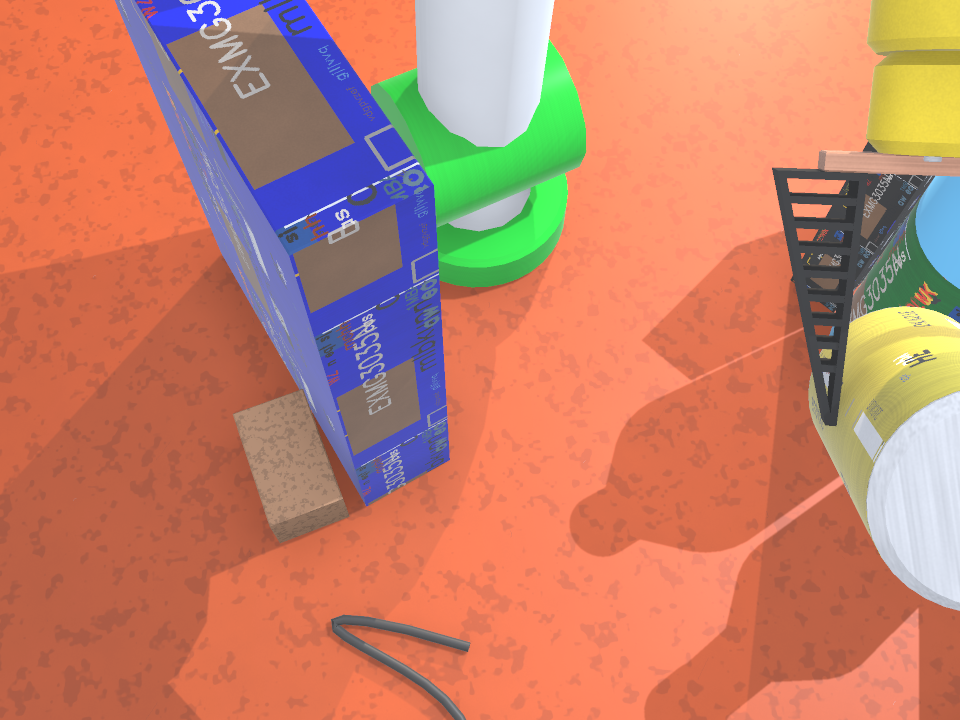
**Which is more close to camera, the surface at (394, 348) or the box at (311, 218)? Format: JSON**
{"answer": "box at (311, 218)"}

**is the surface at (203, 237) behind the surface at (394, 625) depth-wise
Format: JSON**
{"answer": true}

**Distance, the box at (311, 218) to the surface at (203, 237)? I need it in cm. Roughly is fine. Format: JSON**
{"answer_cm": 38}

**Estimate the distance from the camera to the surface at (299, 25). I need it in cm. Roughly is fine. Format: JSON**
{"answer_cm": 42}

**If I drew a straight line from the surface at (394, 348) to the surface at (237, 253), how long would it be? I need it in cm. Roughly is fine. Format: JSON**
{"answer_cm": 16}

**How far from the camera would you say the surface at (237, 253) is? I need it in cm. Roughly is fine. Format: JSON**
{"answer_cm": 60}

**how far is it the surface at (394, 625) to the surface at (545, 149)
I need it in cm. Roughly is fine. Format: JSON**
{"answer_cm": 30}

